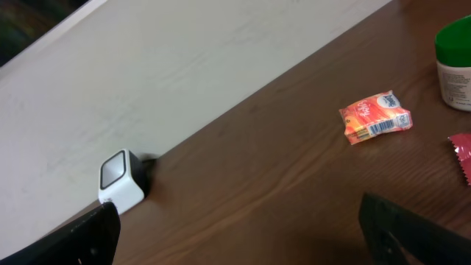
I'm aiming for the orange packet: left or right from here?
right

How far must the jaws travel forward to reach the level of the orange packet?
0.202 m

